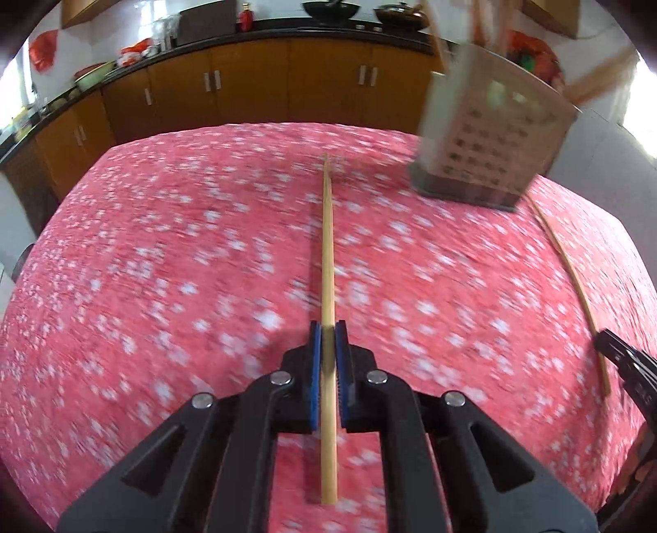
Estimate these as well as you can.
Is pixel (415, 130) at less than 30 inches from the camera? Answer: No.
Tell me the distance from the viewpoint to pixel (262, 84). Use inches. Digits only. Answer: 37.3
What's the distance to pixel (322, 353) from the camera position? Use inches. Digits only. Answer: 4.6
Along the viewing direction, how far away is pixel (196, 367)? Use inches. Digits only. Answer: 4.4
How far away does pixel (479, 226) sit from the point where this was shot? Use inches. Digits only. Answer: 7.6
Which is closer: pixel (501, 356), pixel (468, 281)? Answer: pixel (501, 356)
Estimate how far pixel (196, 367) lies from pixel (322, 353) in the physical scene. Use inches. Digits only. Answer: 2.6
